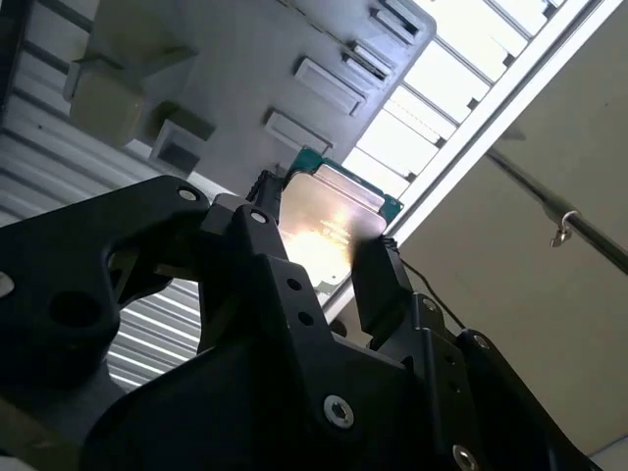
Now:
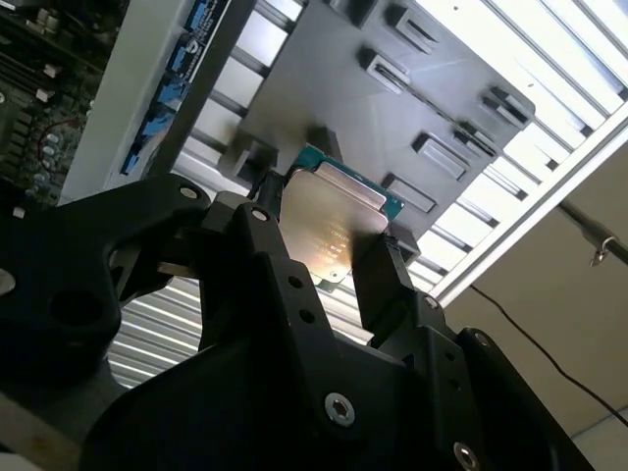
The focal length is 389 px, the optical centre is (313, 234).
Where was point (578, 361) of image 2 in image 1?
[581, 377]
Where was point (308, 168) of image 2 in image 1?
moved
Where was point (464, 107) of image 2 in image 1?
[349, 23]
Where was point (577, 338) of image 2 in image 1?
[579, 351]
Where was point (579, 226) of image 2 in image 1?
[538, 200]
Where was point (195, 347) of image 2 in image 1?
hidden
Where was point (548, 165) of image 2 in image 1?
[468, 105]
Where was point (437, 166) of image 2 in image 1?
[326, 99]
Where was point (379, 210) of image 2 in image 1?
moved
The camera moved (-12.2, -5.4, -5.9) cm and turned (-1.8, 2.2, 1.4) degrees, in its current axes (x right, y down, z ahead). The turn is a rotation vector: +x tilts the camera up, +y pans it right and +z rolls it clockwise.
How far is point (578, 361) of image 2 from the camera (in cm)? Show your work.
Same point in image 1: (581, 377)
Lens distortion: small
Corrected for the turn = (581, 377) rotated by (1.8, -2.2, -1.4) degrees = (560, 354)
Shift in x = 560 - 578 = -18 px
Pixels from centre = 560 - 313 = 247 px
Depth = (focal length * move right - pixels from centre * move ahead) / shift = (389 * (-12.2) - 247 * (-5.9)) / (-18) = (-4745.8 - (-1457.3)) / (-18) = -3288.5 / (-18) = 182.7 cm
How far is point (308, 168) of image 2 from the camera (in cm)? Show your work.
Same point in image 1: it moved, so can't triangulate
Estimated depth ~ 13.5 cm
